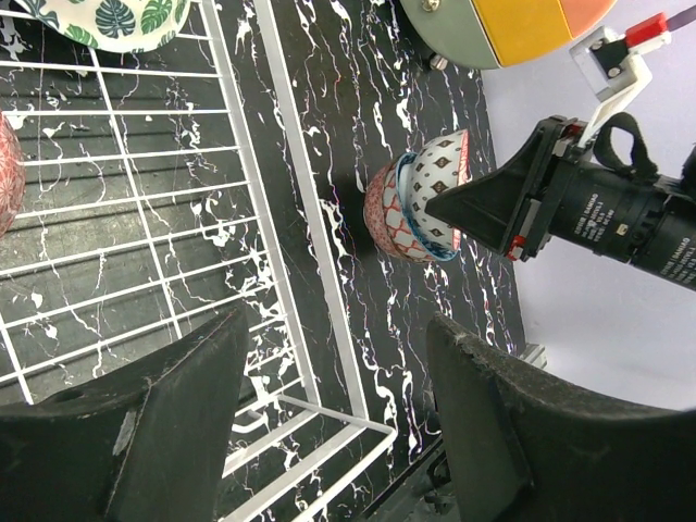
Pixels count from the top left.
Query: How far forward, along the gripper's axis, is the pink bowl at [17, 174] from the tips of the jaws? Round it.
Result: 8 cm
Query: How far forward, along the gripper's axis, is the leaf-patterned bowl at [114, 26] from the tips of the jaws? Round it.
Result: 18 cm
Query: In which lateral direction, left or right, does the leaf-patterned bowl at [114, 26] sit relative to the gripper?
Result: Left
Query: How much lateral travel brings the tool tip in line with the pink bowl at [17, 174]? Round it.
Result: Left: 16 cm
